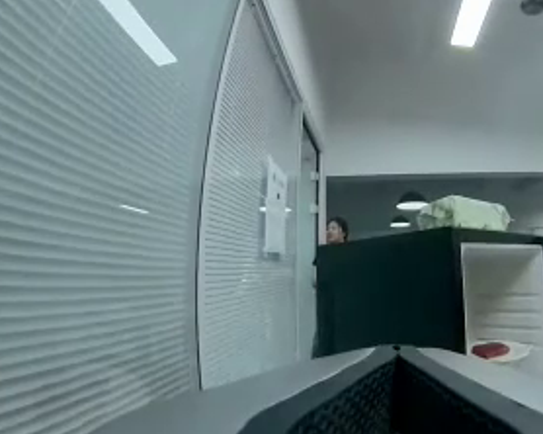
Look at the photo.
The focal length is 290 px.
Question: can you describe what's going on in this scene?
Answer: it's an indoor space that looks like an office, with a glass wall and white blinds running along the left. a dark cabinet with a pale open section stands on the right with a light green bundle on top, and a person is partly visible behind it. part of the robot or gripper, grey with a dark textured middle, shows along the bottom.

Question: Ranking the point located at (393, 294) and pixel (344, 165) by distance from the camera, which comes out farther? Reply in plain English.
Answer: pixel (344, 165)

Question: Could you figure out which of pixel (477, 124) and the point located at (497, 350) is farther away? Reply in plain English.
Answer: Pixel (477, 124) is further away.

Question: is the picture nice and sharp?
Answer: no, it's fairly soft and blurry, with little fine detail.

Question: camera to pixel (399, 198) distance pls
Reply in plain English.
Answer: Roughly 3.42m.

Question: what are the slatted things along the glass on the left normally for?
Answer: they're blinds, used to block light and give privacy.

